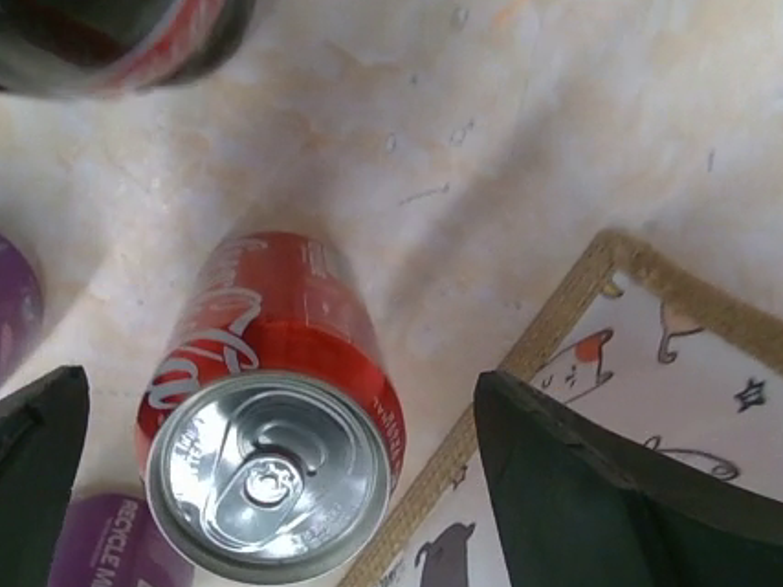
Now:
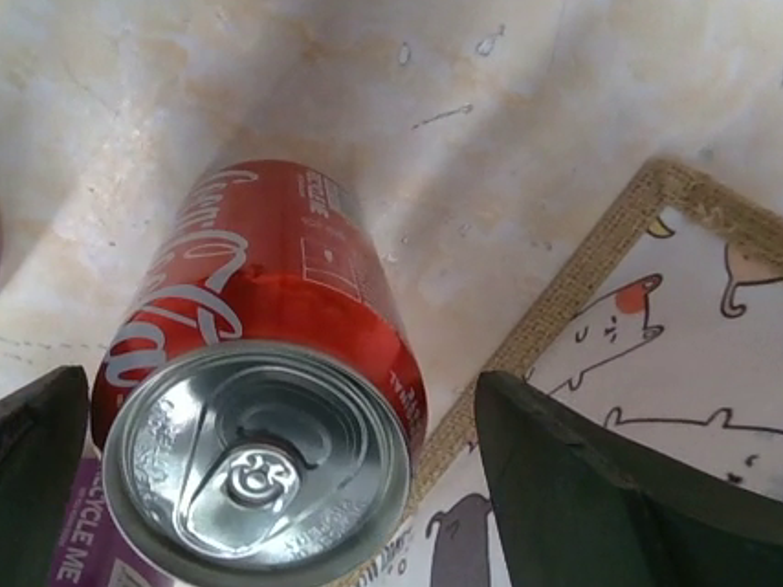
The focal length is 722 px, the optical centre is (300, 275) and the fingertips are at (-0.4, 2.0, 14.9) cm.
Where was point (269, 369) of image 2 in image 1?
[279, 394]
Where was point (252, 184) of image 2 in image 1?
[263, 250]
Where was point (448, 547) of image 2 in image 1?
[433, 572]
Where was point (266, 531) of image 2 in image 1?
[276, 528]
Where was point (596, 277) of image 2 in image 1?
[560, 332]
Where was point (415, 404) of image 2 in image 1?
[395, 425]
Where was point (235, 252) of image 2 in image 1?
[252, 304]
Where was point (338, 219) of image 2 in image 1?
[334, 280]
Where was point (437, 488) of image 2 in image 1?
[425, 523]
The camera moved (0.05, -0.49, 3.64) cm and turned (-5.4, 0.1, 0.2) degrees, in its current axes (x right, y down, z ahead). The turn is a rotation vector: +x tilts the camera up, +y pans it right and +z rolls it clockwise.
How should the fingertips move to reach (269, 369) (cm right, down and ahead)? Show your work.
Same point in image 1: (279, 394)
Lens distortion: small
Corrected for the turn = (279, 394) rotated by (5.4, -0.1, -0.2) degrees = (278, 325)
Shift in y = 325 - 369 = -44 px
Pixels from centre = 325 - 275 = 50 px
Depth = (focal length × move down - pixels from centre × move ahead) / shift = (722 × (-0.49) - 50 × 3.64) / (-44) = (-353.78 - 182) / (-44) = -535.78 / (-44) = 12.2 cm
Right of the camera = (x - centre x) × depth / focal length = (269 - 300) × 12.2 / 722 = -0.5 cm
Down from the camera = (y - centre y) × depth / focal length = (369 - 275) × 12.2 / 722 = 1.6 cm
Offset = (right, down, depth) - fingertips = (-0.5, 1.6, 12.2) - (-0.4, 2.0, 14.9) = (-0.1, -0.4, -2.7) cm
Between the fingers? no
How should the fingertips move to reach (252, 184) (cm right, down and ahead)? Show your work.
Same point in image 1: (263, 250)
Lens distortion: small
Corrected for the turn = (263, 250) rotated by (5.4, -0.1, -0.2) degrees = (261, 182)
Shift in x = 261 - 252 = 9 px, too small to triangulate
Depth by eye ≈ 18.6 cm
Right of the camera = (x - centre x) × depth / focal length = (252 - 300) × 18.6 / 722 = -1.2 cm
Down from the camera = (y - centre y) × depth / focal length = (184 - 275) × 18.6 / 722 = -2.3 cm
Offset = (right, down, depth) - fingertips = (-1.2, -2.3, 18.6) - (-0.4, 2.0, 14.9) = (-0.8, -4.3, 3.7) cm
Between the fingers? no
